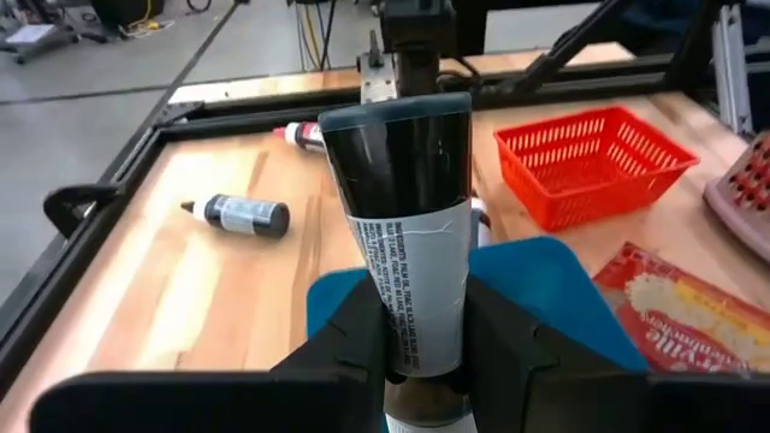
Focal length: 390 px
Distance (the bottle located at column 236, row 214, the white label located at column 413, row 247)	13.4 inches
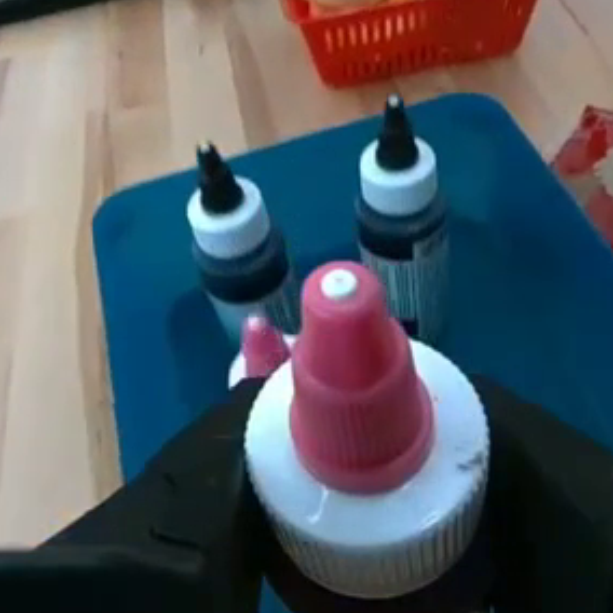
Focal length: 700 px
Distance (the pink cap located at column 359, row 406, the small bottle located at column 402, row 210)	7.4 inches
